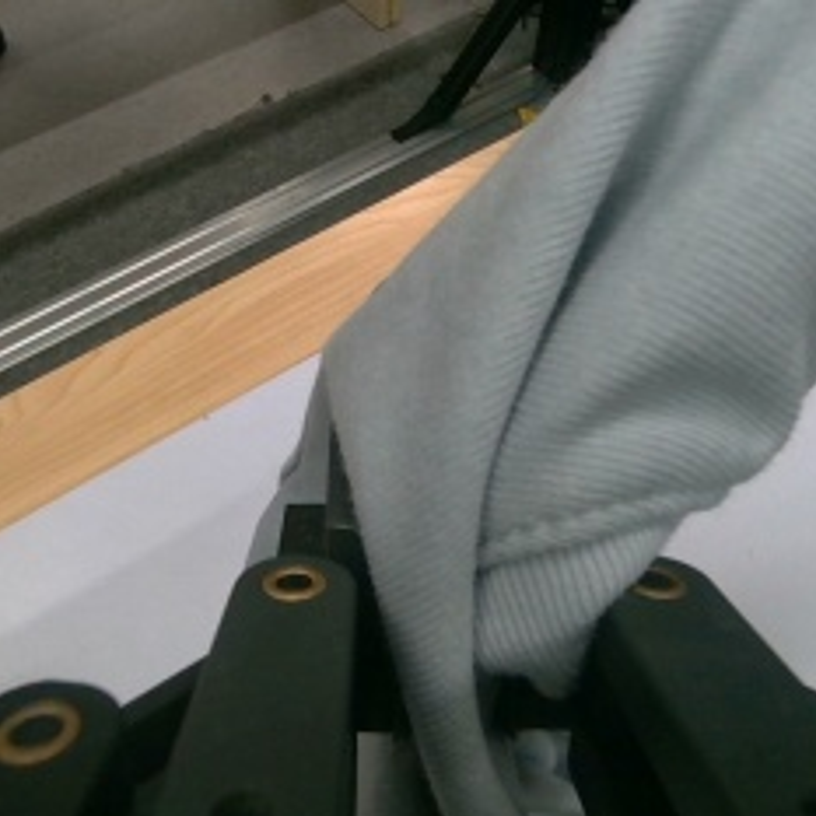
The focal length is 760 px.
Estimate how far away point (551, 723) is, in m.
0.08
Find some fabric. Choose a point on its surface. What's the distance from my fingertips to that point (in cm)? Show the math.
Where the fingertips would meet: at (412, 471), depth ≈ 11.4 cm
Fabric: at (572, 372), depth ≈ 6.7 cm
Forward = object depth − fingertip depth = 6.7 − 11.4 = -4.7 cm
Right of the fingertips ≈ 1.0 cm
Down from the fingertips ≈ -1.2 cm
Straight-line distance = √(forward² + right² + down²) = √((-4.7)² + 1.0² + (-1.2)²) = 5.0 cm
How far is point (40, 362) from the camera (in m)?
1.21
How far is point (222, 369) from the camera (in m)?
0.47
